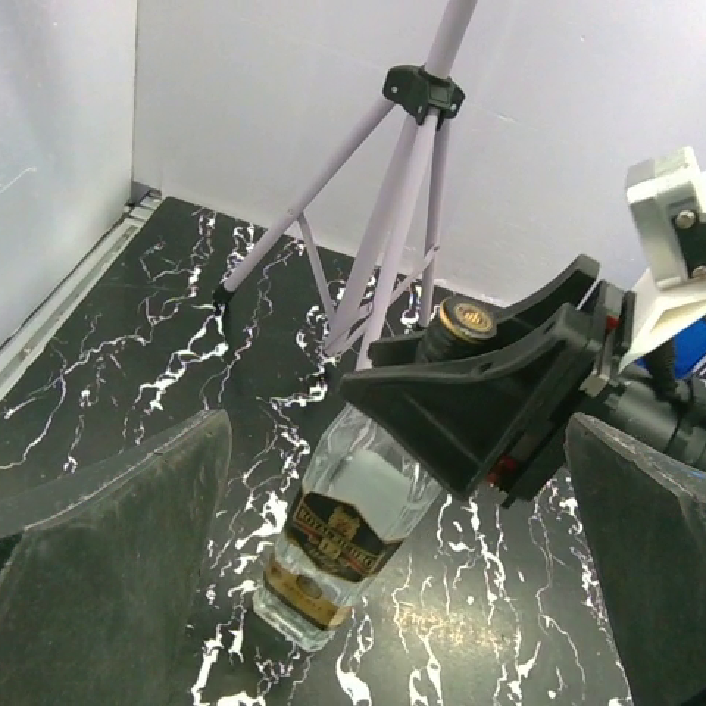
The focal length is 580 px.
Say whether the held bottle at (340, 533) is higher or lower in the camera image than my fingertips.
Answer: Lower.
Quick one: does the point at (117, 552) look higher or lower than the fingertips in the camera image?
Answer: Lower.
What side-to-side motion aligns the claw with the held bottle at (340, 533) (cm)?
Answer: Left: 3.3cm.
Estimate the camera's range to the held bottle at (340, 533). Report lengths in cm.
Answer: Roughly 30.7cm.
